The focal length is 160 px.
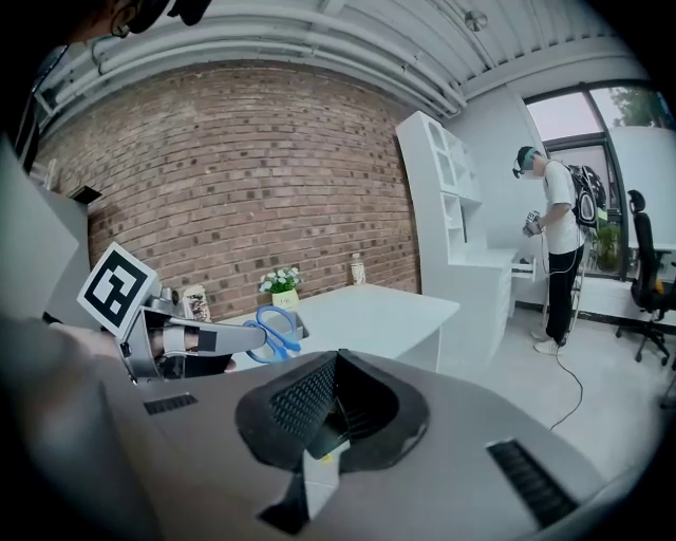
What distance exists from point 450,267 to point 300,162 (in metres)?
1.160

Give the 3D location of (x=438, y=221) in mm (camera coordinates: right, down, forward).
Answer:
(690, -340, 969)

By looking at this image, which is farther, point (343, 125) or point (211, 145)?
point (343, 125)

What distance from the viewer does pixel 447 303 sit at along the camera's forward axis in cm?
47.7

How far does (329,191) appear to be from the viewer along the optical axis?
2.881 feet

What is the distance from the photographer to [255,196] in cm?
70.6

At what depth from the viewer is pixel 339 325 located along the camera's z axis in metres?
0.479

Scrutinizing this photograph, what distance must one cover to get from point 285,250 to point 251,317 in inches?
14.37

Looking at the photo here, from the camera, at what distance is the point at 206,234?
24.39 inches

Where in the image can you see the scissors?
[277,331]

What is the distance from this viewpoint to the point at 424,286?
1187 millimetres

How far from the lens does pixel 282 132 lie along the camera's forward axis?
0.722 metres

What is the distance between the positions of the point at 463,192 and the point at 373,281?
110.2 centimetres

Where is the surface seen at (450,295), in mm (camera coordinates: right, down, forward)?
(794, 175, 993)

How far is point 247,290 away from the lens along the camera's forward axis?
28.60 inches

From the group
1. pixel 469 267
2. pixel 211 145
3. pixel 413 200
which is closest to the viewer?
pixel 211 145

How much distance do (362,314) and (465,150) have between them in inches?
78.30

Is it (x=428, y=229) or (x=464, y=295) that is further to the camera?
(x=428, y=229)
